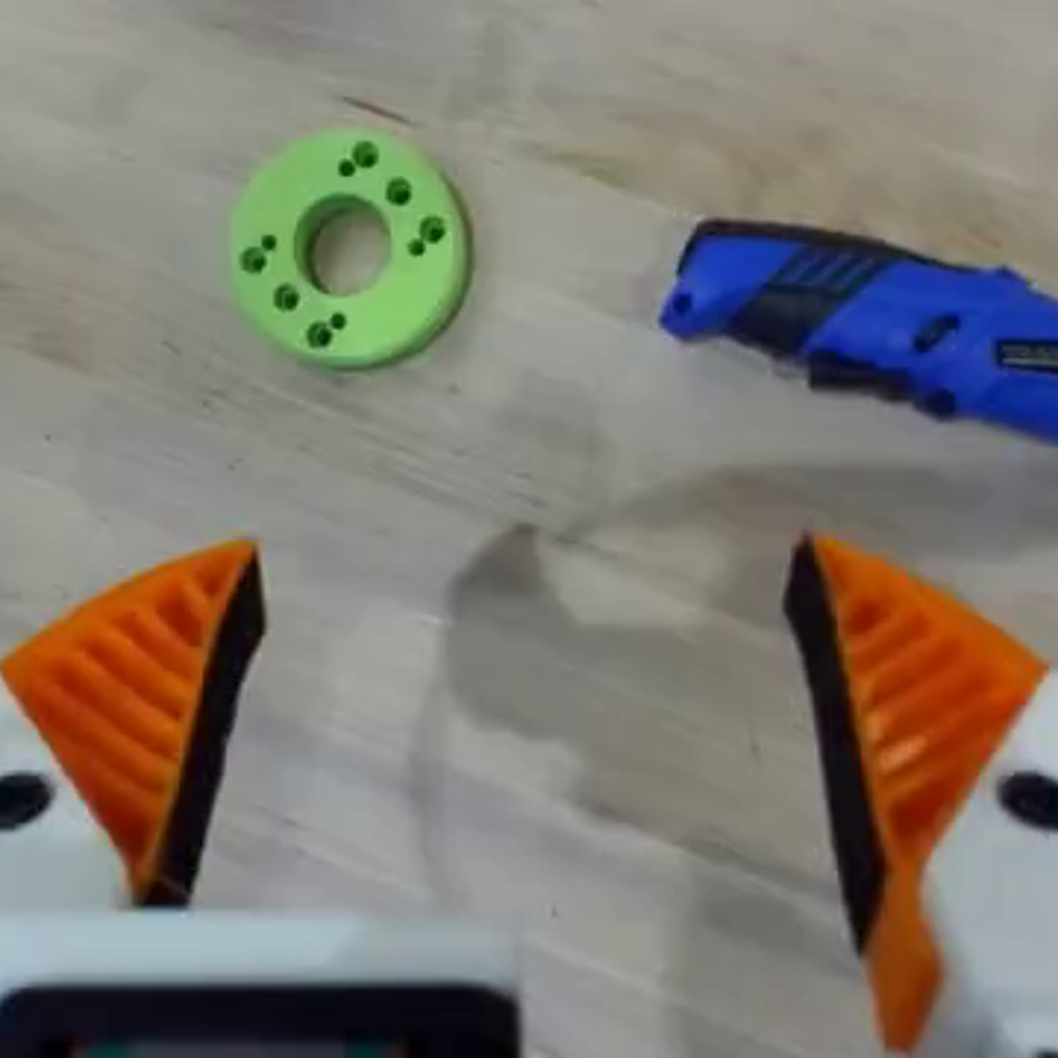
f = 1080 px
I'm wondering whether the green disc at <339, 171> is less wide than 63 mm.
No.

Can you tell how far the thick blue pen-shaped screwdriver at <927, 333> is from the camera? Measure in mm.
352 mm.

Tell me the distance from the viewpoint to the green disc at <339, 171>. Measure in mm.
400 mm.

